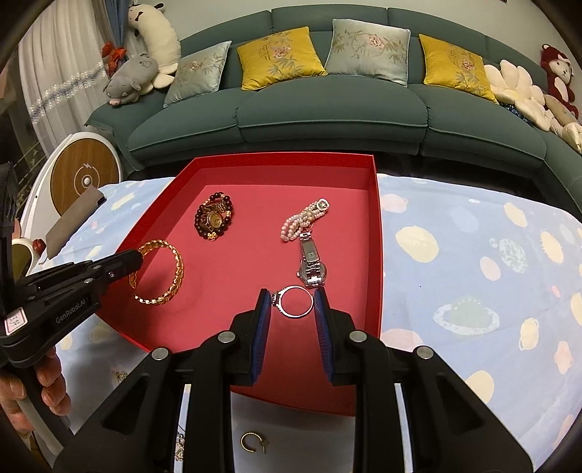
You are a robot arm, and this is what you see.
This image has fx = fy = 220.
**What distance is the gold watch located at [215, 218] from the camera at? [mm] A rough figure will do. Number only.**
245

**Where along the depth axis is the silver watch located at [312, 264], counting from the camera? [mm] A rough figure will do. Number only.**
184

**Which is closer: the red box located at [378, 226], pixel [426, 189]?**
red box located at [378, 226]

